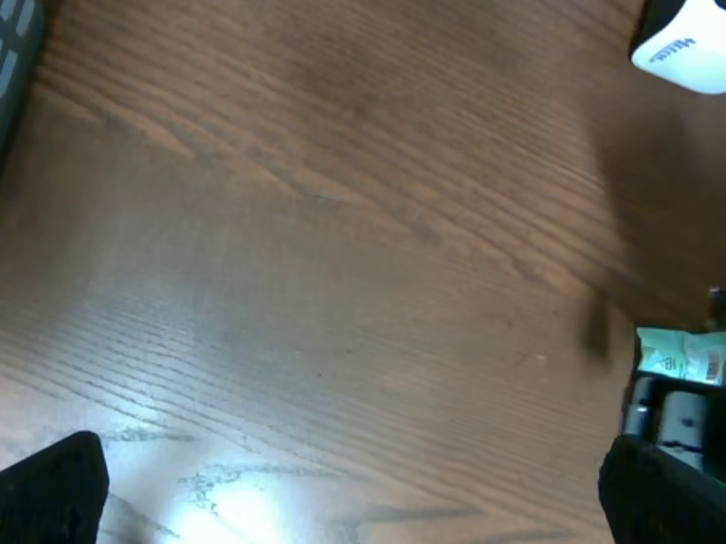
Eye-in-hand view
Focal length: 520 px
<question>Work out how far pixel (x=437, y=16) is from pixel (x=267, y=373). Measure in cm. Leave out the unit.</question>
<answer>28.3</answer>
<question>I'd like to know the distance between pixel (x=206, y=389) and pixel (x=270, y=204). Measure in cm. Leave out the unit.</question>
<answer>13.5</answer>
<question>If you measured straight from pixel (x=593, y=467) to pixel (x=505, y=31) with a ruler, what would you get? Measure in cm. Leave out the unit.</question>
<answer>34.9</answer>
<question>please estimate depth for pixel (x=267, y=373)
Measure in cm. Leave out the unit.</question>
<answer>36.6</answer>
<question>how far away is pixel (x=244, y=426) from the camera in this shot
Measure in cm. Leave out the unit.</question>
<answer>36.5</answer>
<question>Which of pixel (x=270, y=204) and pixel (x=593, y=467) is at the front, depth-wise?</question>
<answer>pixel (x=270, y=204)</answer>
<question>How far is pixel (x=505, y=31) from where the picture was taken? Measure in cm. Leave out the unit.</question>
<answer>38.9</answer>
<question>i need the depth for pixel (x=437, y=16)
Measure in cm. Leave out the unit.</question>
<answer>37.7</answer>
